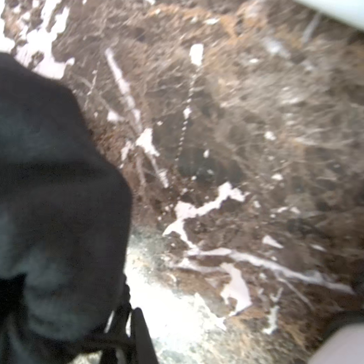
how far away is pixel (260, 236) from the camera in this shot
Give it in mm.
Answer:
~147 millimeters
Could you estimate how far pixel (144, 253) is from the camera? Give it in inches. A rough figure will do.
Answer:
~6 inches
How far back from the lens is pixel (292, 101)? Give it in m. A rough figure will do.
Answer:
~0.15 meters
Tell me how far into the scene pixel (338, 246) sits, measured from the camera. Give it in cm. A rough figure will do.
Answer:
~15 centimeters
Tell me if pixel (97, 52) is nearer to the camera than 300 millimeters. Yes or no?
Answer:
Yes
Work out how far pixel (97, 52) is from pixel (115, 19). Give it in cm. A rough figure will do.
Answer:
~2 centimeters
